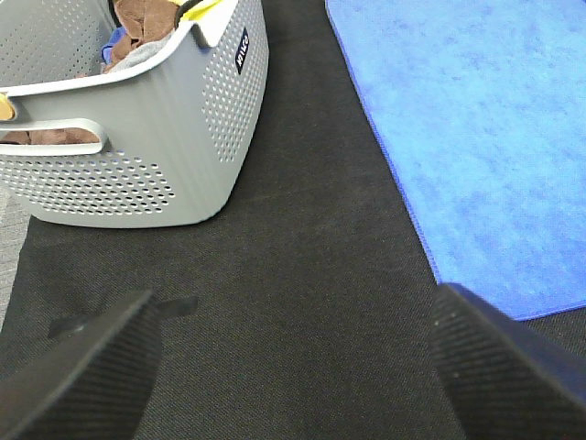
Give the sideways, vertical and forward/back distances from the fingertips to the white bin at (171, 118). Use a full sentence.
My fingers reach the white bin at (171, 118) once I move 0.090m to the left, 0.006m up and 0.254m forward.
